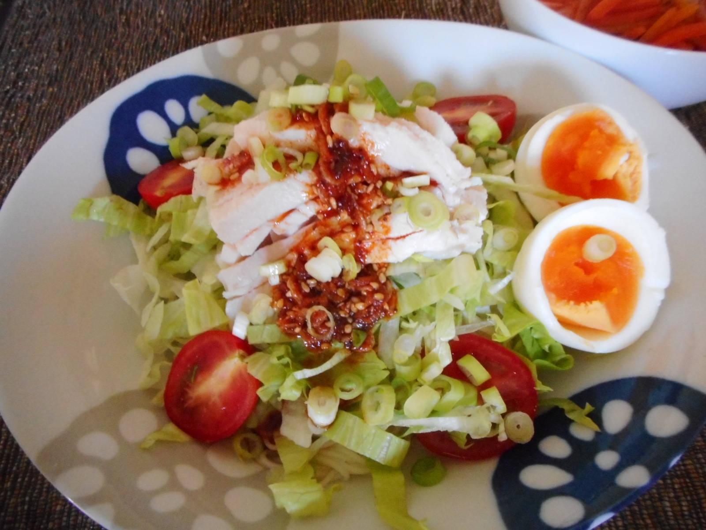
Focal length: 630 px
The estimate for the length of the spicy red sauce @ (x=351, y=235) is 7.2 centimeters.
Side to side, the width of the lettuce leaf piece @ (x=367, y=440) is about 0.9 centimeters.
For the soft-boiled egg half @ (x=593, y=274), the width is 4.4 centimeters.
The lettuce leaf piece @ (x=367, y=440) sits 18.0 centimeters from the camera.
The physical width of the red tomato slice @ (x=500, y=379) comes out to 3.5 centimeters.
